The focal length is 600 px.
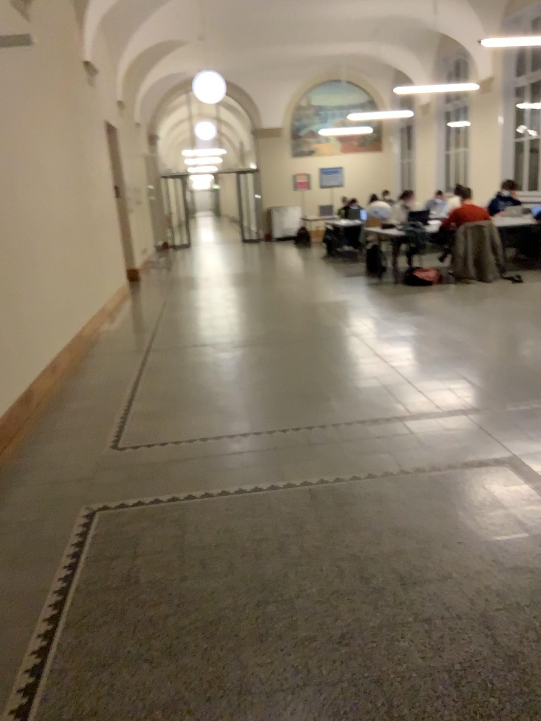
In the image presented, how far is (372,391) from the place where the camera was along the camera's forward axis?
4.31 meters

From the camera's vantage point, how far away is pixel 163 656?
193 cm

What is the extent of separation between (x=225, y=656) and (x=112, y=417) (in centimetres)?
246

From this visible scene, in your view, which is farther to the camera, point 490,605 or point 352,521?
point 352,521

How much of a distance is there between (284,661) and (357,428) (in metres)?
1.93

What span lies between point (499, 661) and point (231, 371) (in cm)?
338

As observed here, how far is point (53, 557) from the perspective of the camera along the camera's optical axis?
2.51 m

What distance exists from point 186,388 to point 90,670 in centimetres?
280

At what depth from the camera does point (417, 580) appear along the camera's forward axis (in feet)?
7.23

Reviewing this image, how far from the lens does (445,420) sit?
371cm

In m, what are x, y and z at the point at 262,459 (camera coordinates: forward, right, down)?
(3.34, -0.04, 0.59)

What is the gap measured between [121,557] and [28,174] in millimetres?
2975

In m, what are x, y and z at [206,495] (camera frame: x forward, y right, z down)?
(2.97, -0.31, 0.70)

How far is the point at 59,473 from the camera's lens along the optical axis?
3332mm

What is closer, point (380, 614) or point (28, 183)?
point (380, 614)

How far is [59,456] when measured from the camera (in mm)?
3557

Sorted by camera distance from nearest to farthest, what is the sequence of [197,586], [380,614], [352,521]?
[380,614] → [197,586] → [352,521]

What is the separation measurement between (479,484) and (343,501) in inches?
26.0

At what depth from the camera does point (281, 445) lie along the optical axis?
350 centimetres

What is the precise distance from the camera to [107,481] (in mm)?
3186

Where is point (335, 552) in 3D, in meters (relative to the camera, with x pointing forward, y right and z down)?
(2.42, 0.27, 0.80)

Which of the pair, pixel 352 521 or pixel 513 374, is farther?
pixel 513 374

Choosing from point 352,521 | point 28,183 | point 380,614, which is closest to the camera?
point 380,614
